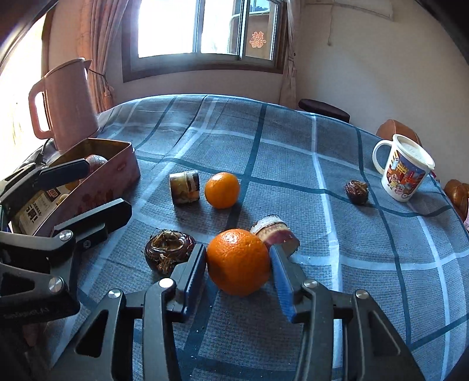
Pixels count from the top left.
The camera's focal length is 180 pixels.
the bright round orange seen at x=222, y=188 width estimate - 3.5 cm
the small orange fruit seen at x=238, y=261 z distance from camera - 10.2 cm
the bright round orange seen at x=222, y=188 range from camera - 17.4 cm
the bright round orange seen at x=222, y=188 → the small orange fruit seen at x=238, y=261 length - 8.8 cm
